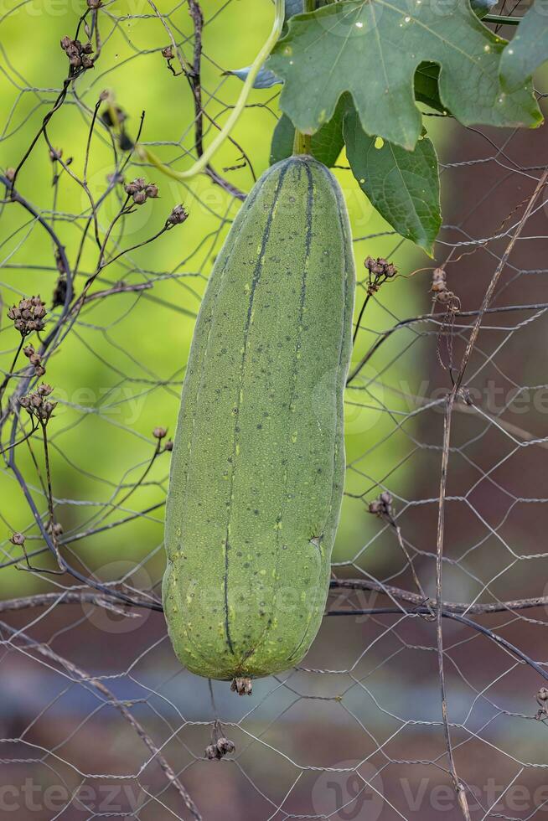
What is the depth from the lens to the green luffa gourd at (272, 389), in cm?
153.0
